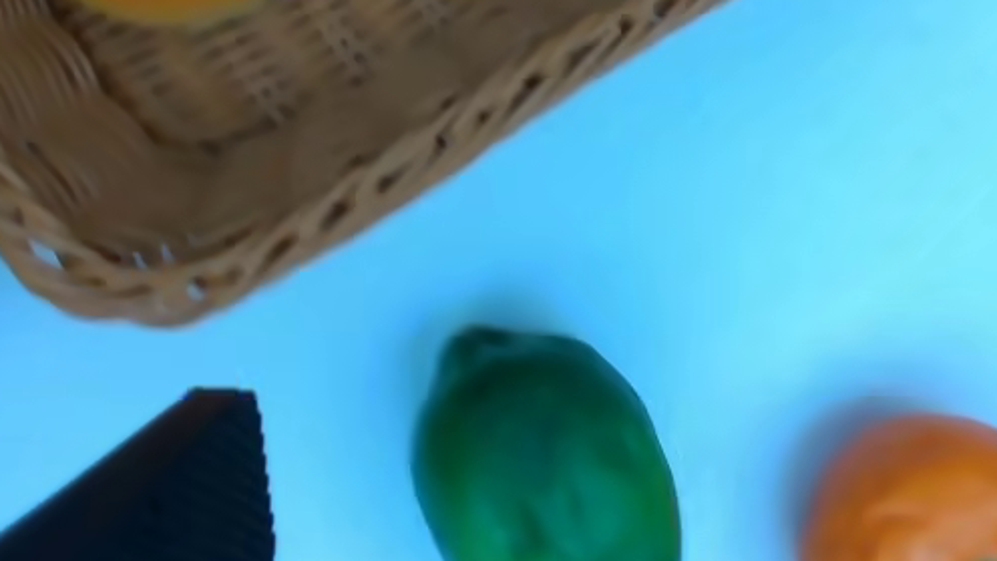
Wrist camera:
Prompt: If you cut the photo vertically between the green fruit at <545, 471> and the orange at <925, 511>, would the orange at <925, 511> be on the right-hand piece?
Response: yes

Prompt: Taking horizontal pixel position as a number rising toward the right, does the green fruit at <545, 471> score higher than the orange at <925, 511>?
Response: no

